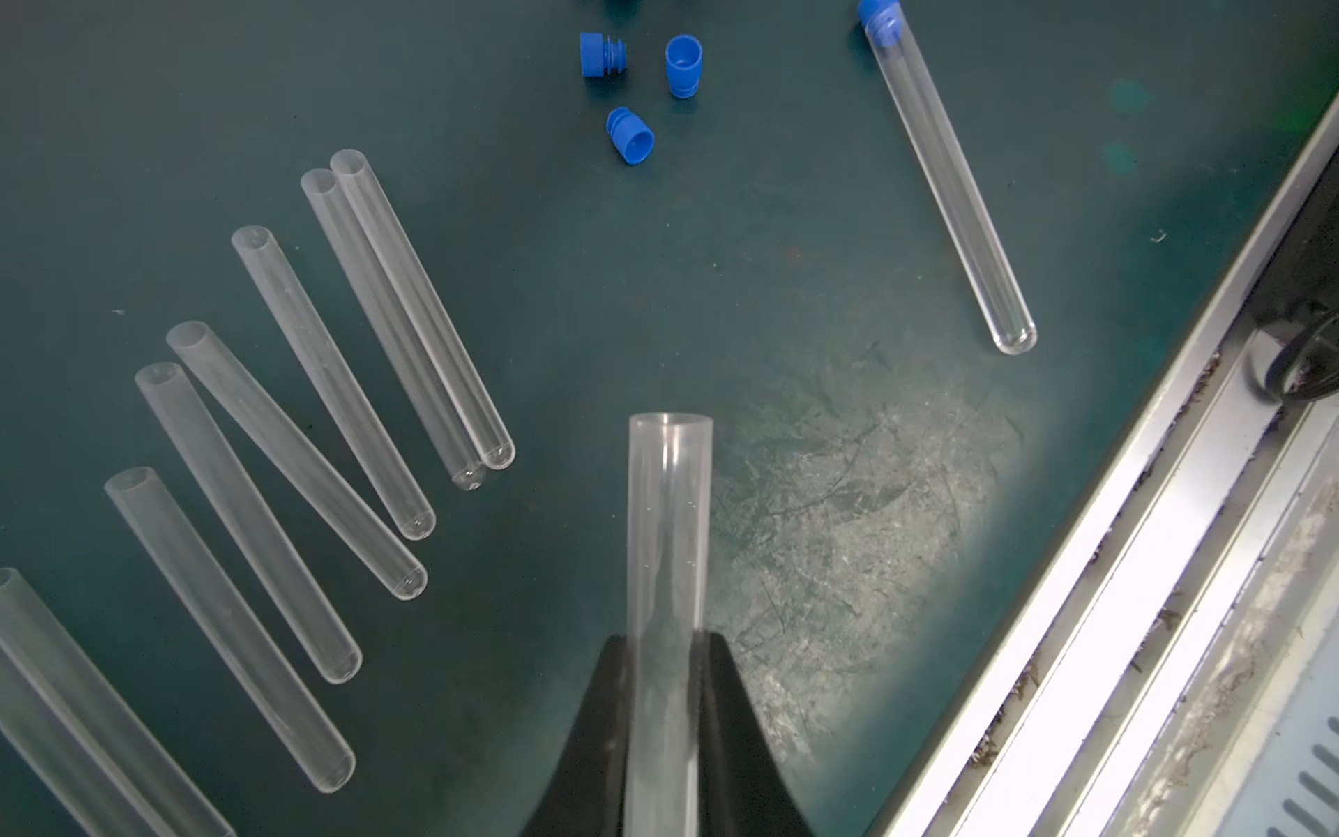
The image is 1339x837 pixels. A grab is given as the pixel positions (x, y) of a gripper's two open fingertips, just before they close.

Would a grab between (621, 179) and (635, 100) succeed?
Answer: Yes

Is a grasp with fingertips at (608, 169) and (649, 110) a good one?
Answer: Yes

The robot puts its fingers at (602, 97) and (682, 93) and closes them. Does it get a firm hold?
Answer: No

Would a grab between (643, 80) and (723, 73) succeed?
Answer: Yes

